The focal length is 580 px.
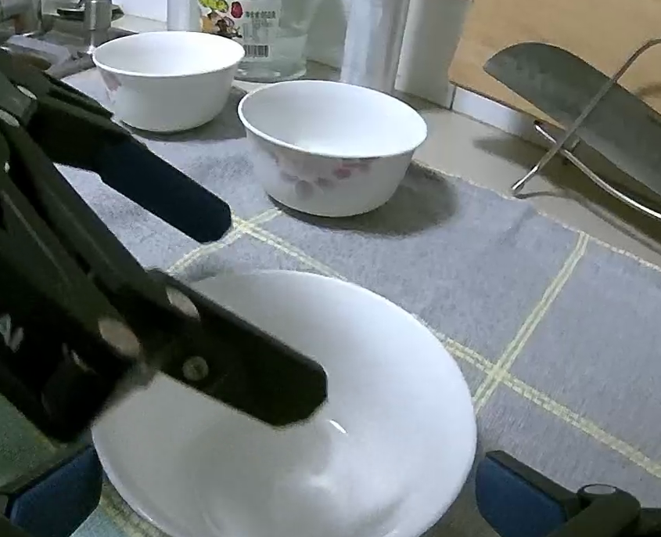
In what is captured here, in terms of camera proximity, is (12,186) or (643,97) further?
(643,97)

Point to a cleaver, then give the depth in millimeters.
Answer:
(608, 124), 345 millimeters

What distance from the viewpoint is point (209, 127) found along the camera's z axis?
0.41 m

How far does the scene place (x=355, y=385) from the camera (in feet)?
0.59

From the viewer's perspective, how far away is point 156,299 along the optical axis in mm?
99

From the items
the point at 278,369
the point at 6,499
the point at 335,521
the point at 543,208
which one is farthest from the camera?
the point at 543,208

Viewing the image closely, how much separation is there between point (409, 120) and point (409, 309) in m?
0.13

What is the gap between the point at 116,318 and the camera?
81mm

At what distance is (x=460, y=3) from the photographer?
45.7 cm

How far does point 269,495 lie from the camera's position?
0.18 metres

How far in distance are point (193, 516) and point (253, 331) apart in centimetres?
8.1

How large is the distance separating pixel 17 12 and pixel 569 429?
0.72 m

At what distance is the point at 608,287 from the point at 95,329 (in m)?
0.32

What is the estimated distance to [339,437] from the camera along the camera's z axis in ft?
0.60

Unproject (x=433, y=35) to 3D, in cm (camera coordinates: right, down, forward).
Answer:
(9.4, -20.8, 48.5)

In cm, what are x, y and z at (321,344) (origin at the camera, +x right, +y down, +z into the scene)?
(-0.3, 2.4, 18.2)

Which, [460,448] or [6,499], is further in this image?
[460,448]

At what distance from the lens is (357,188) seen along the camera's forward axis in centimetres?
30.4

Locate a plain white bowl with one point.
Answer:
(311,430)
